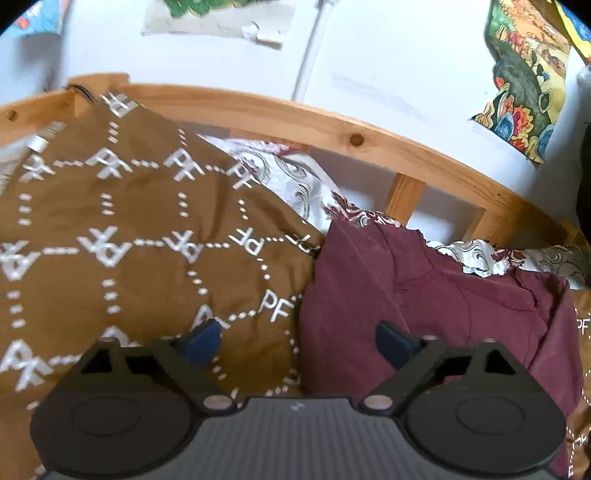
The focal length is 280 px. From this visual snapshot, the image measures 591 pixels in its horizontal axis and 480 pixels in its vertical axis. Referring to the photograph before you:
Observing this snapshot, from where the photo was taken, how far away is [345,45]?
332 mm

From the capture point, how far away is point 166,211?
0.207 m

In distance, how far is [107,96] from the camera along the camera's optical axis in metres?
0.181

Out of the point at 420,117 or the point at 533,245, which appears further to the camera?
the point at 533,245

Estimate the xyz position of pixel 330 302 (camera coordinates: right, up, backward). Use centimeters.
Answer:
(2.8, -4.0, -23.4)

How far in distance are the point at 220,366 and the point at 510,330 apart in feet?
1.107

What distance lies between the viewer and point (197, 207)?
9.23 inches

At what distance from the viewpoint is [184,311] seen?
184 mm

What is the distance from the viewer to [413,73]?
0.350 m

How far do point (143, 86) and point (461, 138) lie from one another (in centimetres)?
54.6

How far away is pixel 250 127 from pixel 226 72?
122 millimetres

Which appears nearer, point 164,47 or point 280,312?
point 280,312

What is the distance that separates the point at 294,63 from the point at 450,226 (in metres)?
0.396

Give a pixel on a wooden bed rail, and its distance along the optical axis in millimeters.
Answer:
(369, 140), 361 millimeters

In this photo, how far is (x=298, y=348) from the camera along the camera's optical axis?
0.747 ft

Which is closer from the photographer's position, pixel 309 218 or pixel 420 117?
pixel 309 218

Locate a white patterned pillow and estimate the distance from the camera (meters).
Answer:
(288, 177), 0.339 meters

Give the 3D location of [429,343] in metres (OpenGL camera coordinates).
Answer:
(0.050, -0.033, -0.092)

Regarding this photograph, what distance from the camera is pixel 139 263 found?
173 millimetres
